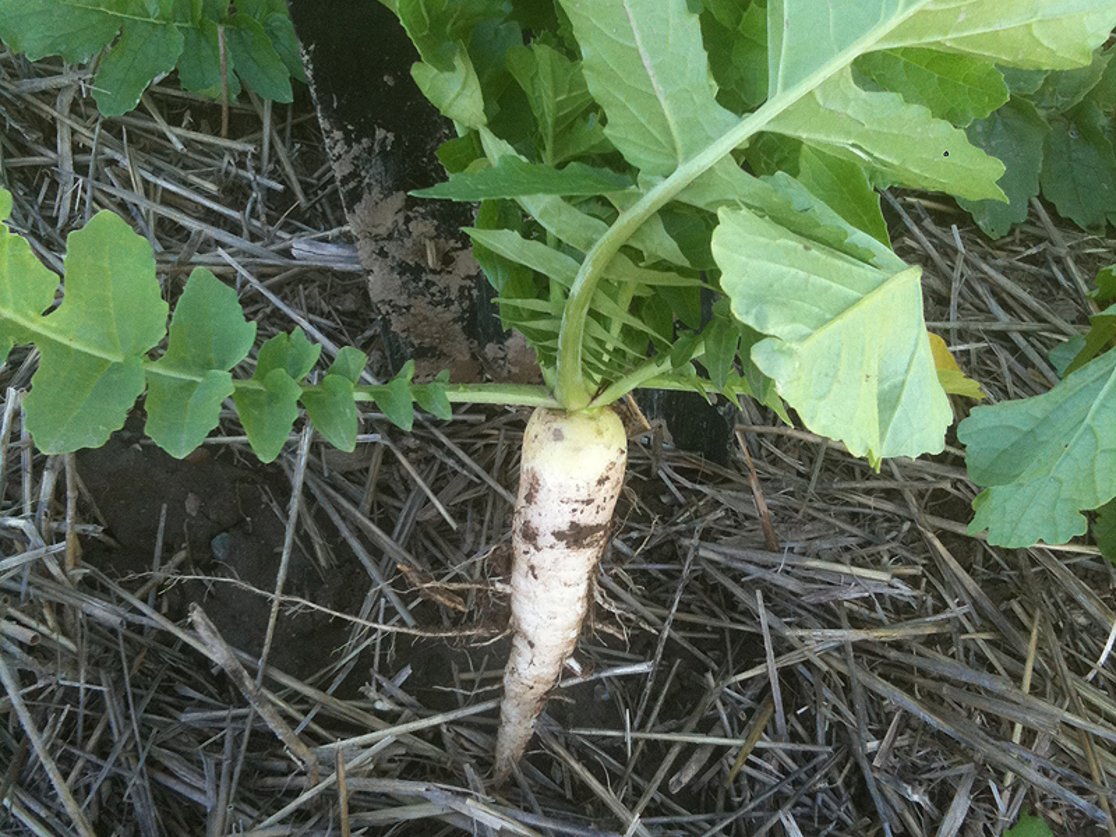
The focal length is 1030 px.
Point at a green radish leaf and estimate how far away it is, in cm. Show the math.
Pixel: (836, 338)
Edge pixels: (721, 212), (939, 449)
Apparent size = √((939 - 721)² + (449 - 212)²) = 322 px
Actual size ≈ 11.0 cm
Depth = focal length × actual size / apparent size = 1030 × 11.0 / 322 = 35.2 cm
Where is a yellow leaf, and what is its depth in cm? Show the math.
Pixel: (953, 373)
Edge pixels: (931, 335), (974, 399)
Apparent size = √((974 - 931)² + (399 - 335)²) = 77 px
Actual size ≈ 3.4 cm
Depth = focal length × actual size / apparent size = 1030 × 3.4 / 77 = 45.5 cm
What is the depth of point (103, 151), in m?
0.634
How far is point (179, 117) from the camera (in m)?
0.650
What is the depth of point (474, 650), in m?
0.638
